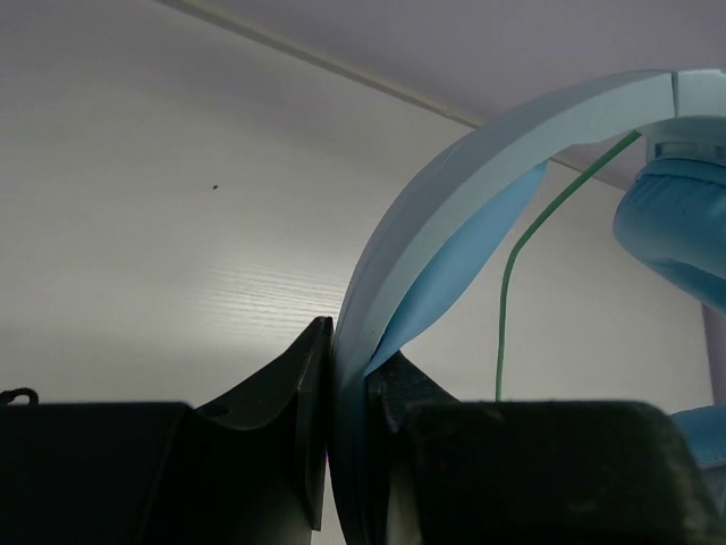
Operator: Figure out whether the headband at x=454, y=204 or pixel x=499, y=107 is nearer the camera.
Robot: headband at x=454, y=204
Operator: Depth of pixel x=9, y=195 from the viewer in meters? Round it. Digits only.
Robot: 0.32
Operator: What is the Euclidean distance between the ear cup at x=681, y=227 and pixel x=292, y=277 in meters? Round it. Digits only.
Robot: 0.33
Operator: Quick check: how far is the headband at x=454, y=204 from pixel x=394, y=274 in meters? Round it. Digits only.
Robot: 0.02
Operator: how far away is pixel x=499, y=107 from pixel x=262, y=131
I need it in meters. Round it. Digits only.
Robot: 0.30
